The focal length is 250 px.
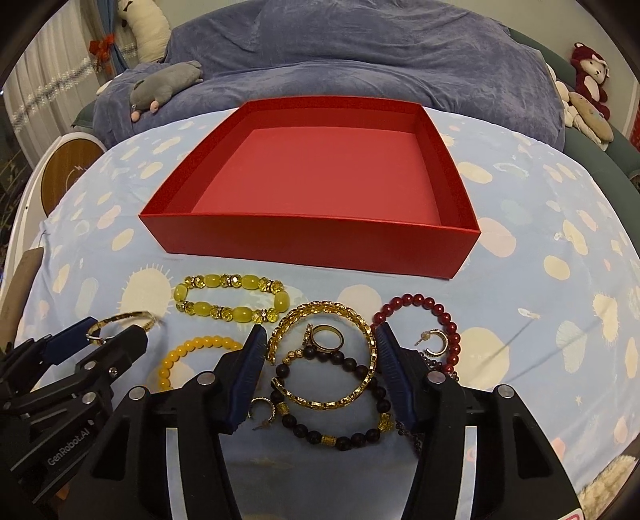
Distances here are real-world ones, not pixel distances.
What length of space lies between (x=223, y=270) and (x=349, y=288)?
95mm

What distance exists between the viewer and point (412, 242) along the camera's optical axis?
0.448 feet

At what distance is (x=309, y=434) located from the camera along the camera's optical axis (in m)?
0.110

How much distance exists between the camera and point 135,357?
10.5 cm

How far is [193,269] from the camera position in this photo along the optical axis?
18.2cm

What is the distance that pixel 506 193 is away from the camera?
21.8cm

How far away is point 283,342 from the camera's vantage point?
0.480 ft

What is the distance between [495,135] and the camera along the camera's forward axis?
1.040ft

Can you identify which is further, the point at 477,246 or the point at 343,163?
the point at 343,163

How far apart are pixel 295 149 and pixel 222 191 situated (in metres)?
0.102

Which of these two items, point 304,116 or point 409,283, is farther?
point 304,116

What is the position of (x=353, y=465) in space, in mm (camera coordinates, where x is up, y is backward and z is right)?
(-104, -101, 17)

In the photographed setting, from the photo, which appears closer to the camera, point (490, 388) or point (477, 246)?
point (490, 388)

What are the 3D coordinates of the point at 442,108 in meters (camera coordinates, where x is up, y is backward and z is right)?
(0.567, -0.660, 0.425)

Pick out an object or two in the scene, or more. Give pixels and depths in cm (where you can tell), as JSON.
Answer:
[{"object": "bed sheet", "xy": [520, 280], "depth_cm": 15.5}, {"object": "gold chain bracelet", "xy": [326, 356]}]

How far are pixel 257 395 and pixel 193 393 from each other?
0.072 metres

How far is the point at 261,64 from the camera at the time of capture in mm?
922

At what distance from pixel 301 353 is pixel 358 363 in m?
0.034
